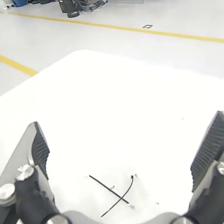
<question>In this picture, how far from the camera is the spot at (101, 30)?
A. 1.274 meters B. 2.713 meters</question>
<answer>B</answer>
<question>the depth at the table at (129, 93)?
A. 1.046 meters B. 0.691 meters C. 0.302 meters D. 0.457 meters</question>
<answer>D</answer>
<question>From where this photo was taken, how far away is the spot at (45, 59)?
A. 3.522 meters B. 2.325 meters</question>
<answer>B</answer>
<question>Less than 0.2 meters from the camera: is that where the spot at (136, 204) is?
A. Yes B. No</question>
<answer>B</answer>
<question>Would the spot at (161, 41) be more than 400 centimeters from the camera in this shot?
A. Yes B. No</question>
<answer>B</answer>
